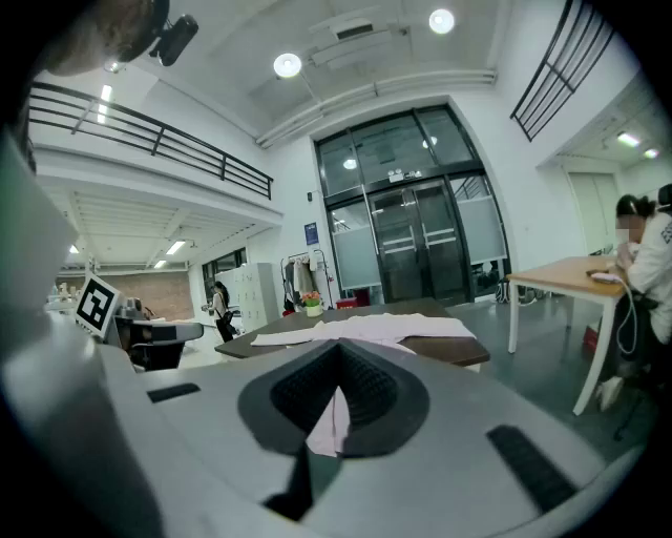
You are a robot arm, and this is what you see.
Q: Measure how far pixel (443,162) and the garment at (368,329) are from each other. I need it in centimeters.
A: 369.0 centimeters.
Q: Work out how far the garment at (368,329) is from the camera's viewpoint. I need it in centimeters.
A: 70.9 centimeters.
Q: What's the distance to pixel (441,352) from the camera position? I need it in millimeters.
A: 403 millimeters.
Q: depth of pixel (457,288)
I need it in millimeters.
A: 2557 millimeters.
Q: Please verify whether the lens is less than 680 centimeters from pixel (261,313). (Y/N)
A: Y.
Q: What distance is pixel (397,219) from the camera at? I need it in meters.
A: 2.941 meters.
